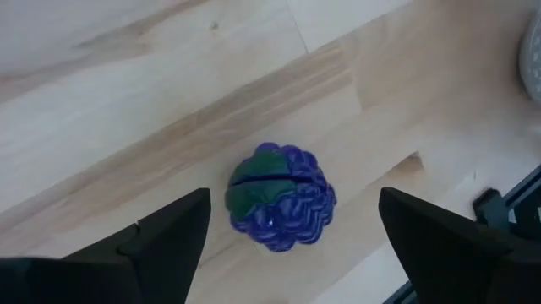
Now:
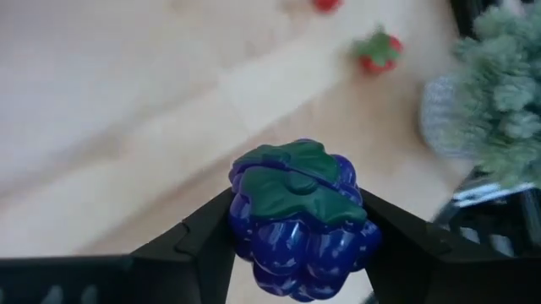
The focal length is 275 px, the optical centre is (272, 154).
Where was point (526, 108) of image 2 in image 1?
out of view
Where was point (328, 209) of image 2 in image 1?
moved
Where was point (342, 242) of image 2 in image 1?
moved
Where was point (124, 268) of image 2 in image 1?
on the gripper
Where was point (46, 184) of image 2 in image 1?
[59, 78]
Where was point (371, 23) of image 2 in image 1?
out of view
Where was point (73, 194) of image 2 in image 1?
[91, 96]
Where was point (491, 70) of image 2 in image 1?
out of view
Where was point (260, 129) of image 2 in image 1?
[321, 45]
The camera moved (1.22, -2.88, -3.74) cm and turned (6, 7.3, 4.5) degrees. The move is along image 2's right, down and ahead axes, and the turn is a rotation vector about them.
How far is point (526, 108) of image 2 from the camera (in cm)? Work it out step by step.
In image 1: out of view, so can't triangulate
Estimated depth ≈ 17.9 cm
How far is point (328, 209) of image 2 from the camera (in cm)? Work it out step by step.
In image 1: it moved, so can't triangulate
Estimated depth ≈ 7.5 cm
